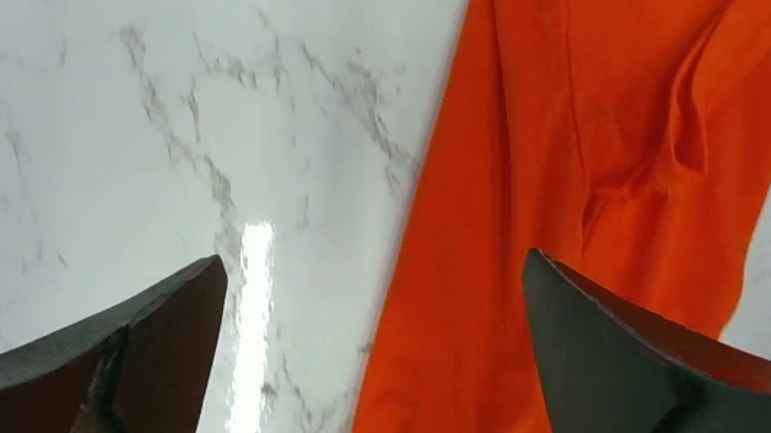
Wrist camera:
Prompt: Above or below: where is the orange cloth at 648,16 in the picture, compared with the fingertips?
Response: The orange cloth at 648,16 appears above the fingertips in the picture.

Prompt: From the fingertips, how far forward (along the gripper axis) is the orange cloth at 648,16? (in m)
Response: Estimated 0.195 meters.

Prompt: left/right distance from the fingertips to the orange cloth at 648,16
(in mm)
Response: Approximately 151 millimeters right.

